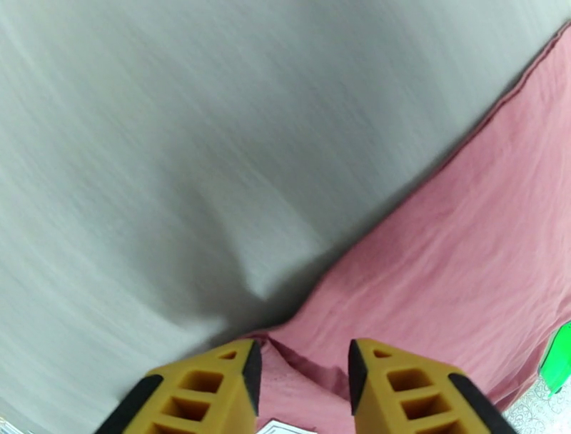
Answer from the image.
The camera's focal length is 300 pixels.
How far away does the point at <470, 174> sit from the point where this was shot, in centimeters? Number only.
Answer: 11.1
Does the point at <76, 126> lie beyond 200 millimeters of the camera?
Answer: no
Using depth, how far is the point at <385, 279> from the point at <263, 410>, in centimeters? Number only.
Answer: 9.1
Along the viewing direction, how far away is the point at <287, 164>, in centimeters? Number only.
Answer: 8.6
